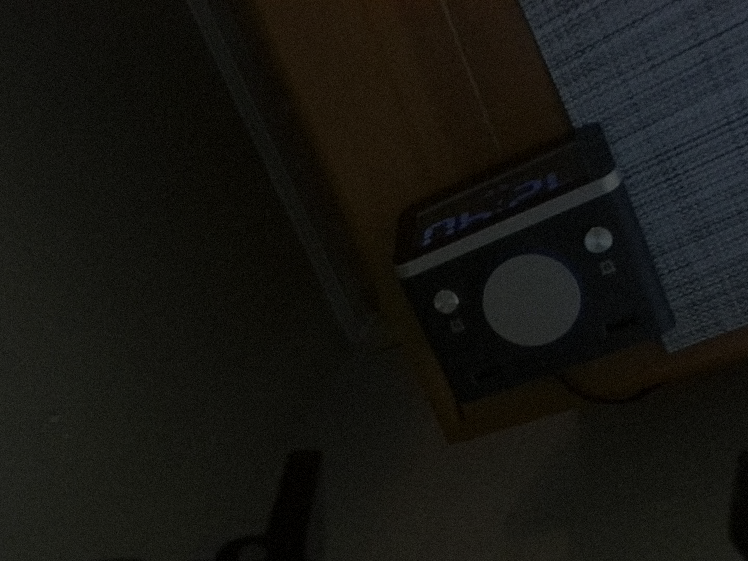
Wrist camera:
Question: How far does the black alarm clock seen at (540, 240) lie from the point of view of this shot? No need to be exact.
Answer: Estimated at 30 cm.

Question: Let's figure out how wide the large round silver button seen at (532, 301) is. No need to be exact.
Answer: Around 4 cm, I'd say.

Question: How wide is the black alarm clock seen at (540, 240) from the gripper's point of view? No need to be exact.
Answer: 10 cm, roughly.

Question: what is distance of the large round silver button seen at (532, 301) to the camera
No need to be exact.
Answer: It's about 31 cm away.

